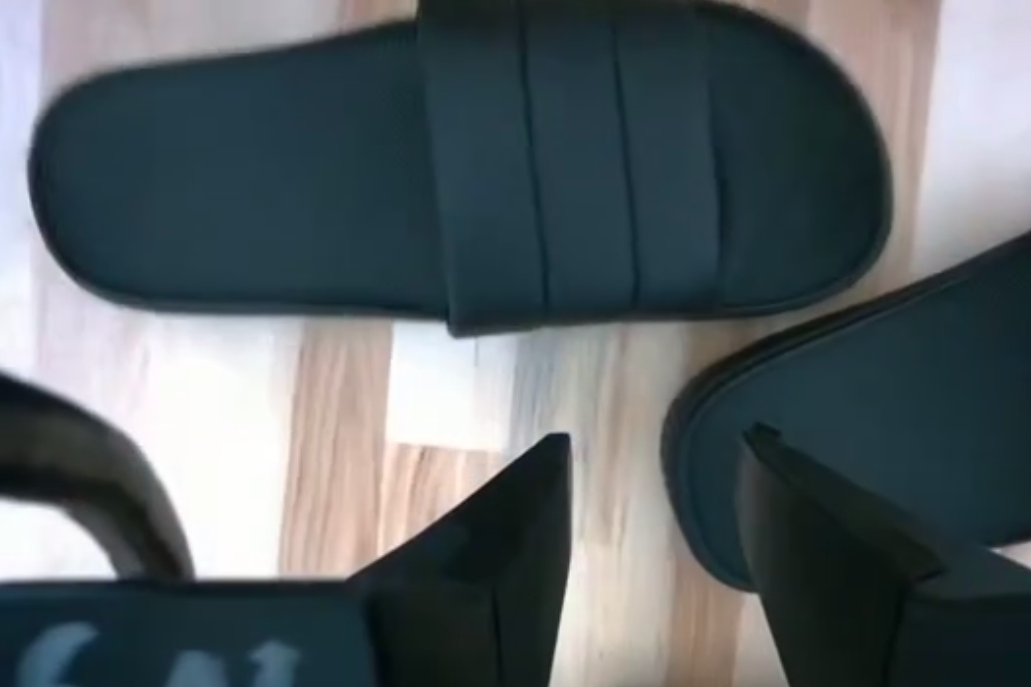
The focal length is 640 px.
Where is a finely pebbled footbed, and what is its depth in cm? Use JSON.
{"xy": [326, 175], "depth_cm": 19.1}
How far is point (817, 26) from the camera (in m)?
0.211
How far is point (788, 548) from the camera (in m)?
0.082
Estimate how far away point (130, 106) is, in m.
0.190
